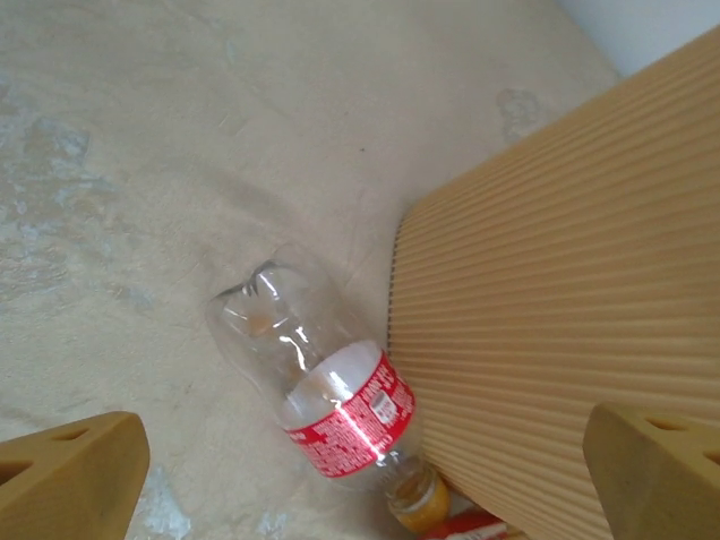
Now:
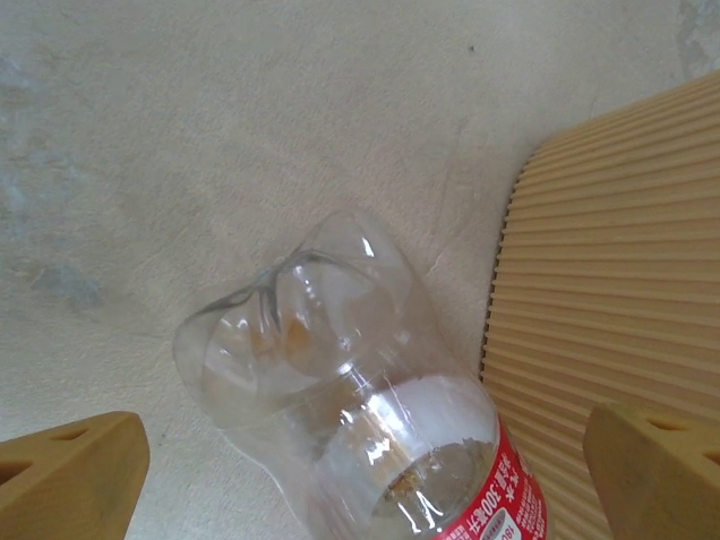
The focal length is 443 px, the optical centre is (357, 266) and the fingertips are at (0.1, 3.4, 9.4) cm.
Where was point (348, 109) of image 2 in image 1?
[289, 190]
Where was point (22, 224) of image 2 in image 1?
[110, 264]
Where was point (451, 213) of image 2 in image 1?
[359, 248]
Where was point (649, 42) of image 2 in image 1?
[482, 135]
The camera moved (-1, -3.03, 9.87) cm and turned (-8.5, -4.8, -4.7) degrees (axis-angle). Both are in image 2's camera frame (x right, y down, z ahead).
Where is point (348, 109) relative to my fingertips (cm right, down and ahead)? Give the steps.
Match in image 1: (289, 190)
Lens distortion: small
With the camera's turn undone = (289, 190) rotated by (8.5, 4.8, 4.7) degrees = (334, 117)
Parallax in x = 334 - 348 = -14 px
Pixels from centre = 334 - 357 = -23 px
Depth = (focal length × move right - pixels from centre × move ahead) / parallax = (443 × (-1) - (-23) × 9.87) / (-14) = (-443 - (-227.01)) / (-14) = -215.99 / (-14) = 15.4 cm
Right of the camera = (x - centre x) × depth / focal length = (348 - 357) × 15.4 / 443 = -0.3 cm
Down from the camera = (y - centre y) × depth / focal length = (109 - 266) × 15.4 / 443 = -5.5 cm
Offset = (right, down, depth) - fingertips = (-0.3, -5.5, 15.4) - (0.1, 3.4, 9.4) = (-0.4, -8.9, 6.0) cm
Would the fingertips close on that exact spot? no
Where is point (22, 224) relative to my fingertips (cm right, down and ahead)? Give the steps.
Match in image 1: (110, 264)
Lens distortion: small
With the camera's turn undone = (110, 264) rotated by (8.5, 4.8, 4.7) degrees = (157, 181)
Parallax in x = 157 - 22 = 135 px
Pixels from centre = 157 - 357 = -200 px
Depth = (focal length × move right - pixels from centre × move ahead) / parallax = (443 × (-1) - (-200) × 9.87) / 135 = (-443 - (-1974)) / 135 = 1531 / 135 = 11.3 cm
Right of the camera ≈ -8.7 cm
Down from the camera ≈ -1.1 cm
Offset = (right, down, depth) - fingertips = (-8.7, -1.1, 11.3) - (0.1, 3.4, 9.4) = (-8.8, -4.5, 1.9) cm
Would the fingertips close on that exact spot? no
